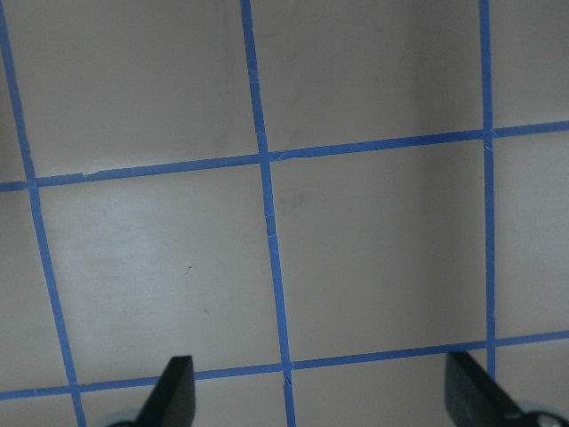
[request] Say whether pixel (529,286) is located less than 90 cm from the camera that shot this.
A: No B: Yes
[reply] B
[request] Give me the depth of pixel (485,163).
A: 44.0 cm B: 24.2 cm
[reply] A
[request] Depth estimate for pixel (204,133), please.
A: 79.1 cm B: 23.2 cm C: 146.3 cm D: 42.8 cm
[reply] D
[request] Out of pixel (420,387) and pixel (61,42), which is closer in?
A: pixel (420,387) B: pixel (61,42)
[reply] B
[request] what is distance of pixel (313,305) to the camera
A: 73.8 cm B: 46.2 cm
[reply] B
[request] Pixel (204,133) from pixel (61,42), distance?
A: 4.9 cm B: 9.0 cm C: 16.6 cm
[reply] C
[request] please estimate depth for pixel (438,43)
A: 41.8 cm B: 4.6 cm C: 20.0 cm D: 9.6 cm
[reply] A
